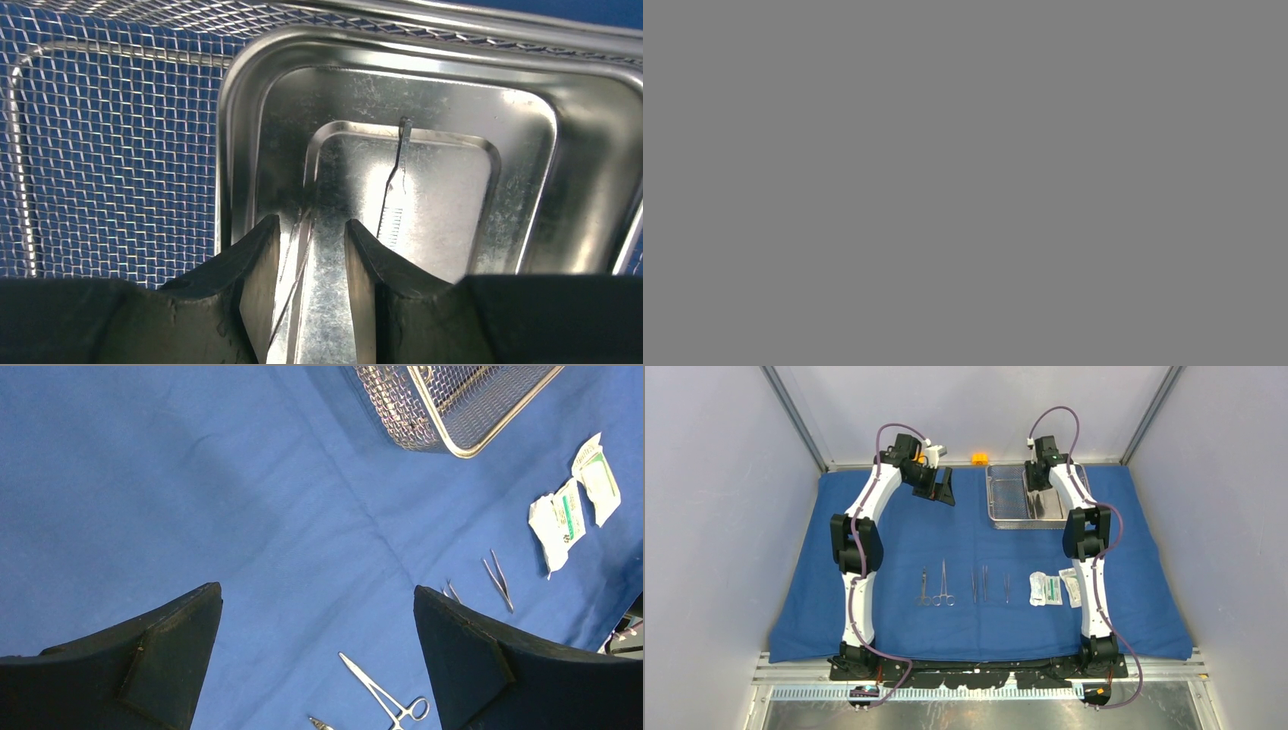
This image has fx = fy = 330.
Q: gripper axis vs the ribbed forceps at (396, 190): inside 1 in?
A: no
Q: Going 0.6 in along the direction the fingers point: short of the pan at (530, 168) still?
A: yes
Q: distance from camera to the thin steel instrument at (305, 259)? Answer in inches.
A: 6.8
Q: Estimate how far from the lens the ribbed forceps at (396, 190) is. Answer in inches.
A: 6.4
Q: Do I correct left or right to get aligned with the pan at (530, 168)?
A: right
